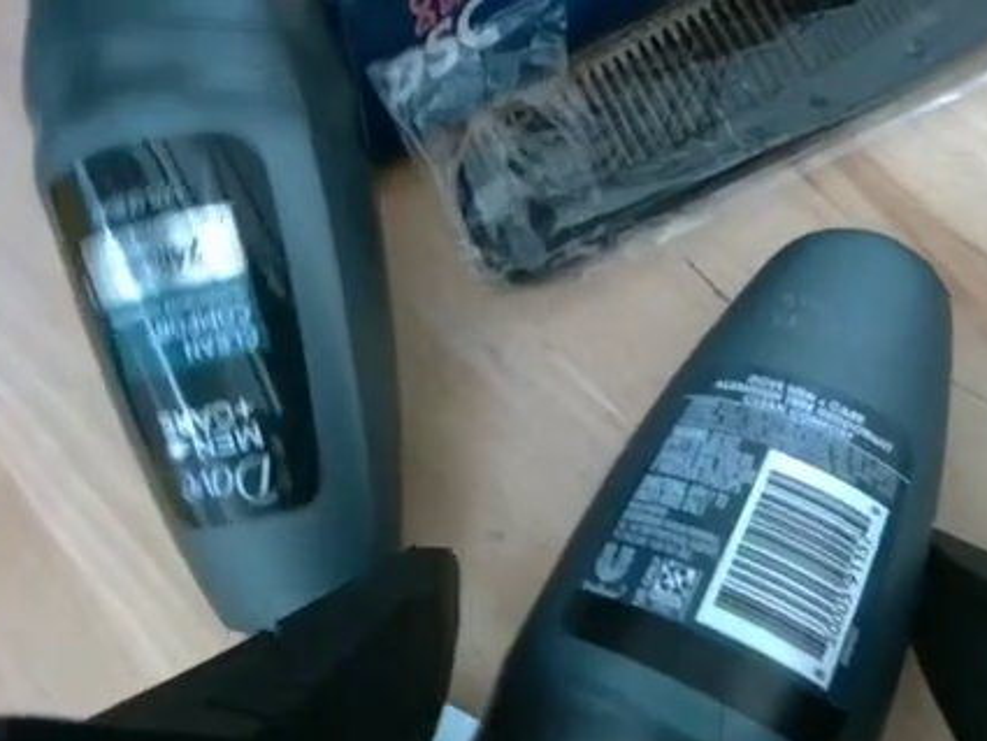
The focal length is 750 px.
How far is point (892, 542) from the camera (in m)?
0.080
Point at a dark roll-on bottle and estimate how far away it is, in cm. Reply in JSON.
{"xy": [702, 670], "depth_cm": 7.0}
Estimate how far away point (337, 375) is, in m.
0.093
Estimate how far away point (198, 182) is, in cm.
8.5
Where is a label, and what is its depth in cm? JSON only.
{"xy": [166, 210], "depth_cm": 8.5}
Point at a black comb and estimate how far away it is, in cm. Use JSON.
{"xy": [737, 73], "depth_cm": 10.5}
